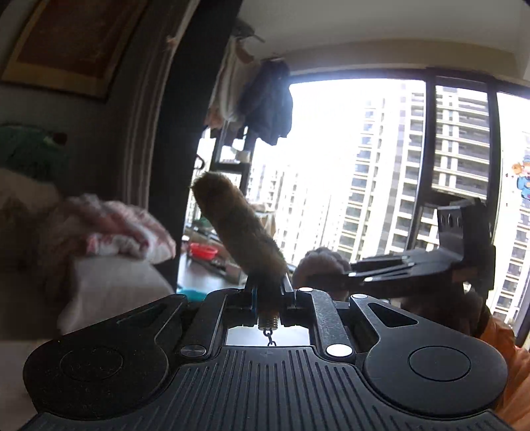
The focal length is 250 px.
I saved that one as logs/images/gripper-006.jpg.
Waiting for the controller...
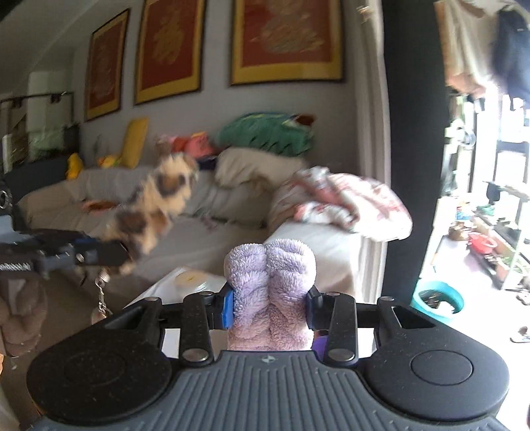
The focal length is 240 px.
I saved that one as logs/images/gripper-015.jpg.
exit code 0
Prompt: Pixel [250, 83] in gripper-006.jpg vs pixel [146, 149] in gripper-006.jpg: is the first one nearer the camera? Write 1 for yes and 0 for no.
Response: 0

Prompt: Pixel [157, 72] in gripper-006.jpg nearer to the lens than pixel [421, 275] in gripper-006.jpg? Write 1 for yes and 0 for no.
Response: 0

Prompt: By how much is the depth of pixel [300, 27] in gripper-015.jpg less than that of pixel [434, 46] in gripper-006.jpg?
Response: 497 millimeters.

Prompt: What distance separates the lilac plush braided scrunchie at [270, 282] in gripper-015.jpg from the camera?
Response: 118 millimeters.

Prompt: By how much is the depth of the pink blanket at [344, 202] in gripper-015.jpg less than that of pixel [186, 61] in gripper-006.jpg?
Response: 333 millimeters.

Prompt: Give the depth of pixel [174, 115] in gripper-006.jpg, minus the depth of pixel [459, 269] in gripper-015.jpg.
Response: -620 millimeters.

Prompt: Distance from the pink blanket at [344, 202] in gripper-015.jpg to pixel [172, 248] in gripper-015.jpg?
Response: 742 millimeters.

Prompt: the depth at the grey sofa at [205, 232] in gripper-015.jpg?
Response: 1172 millimeters.

